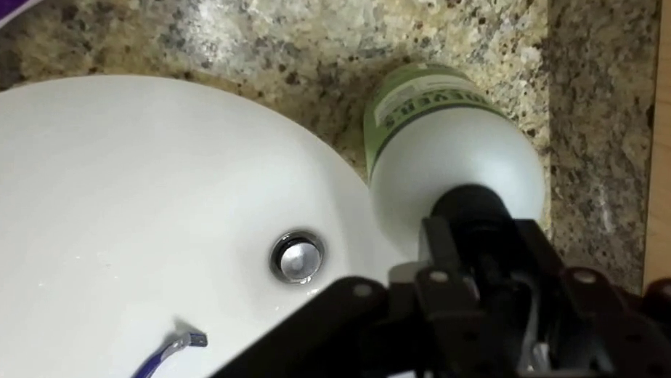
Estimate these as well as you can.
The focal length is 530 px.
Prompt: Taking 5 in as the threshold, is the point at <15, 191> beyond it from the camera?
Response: Yes

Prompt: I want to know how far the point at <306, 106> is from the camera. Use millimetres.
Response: 283 mm

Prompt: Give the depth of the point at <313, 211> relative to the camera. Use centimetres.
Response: 45.8 cm

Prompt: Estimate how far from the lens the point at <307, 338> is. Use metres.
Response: 0.103 m

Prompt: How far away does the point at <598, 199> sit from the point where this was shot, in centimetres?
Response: 32.5 cm

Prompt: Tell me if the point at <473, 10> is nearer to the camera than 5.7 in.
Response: No

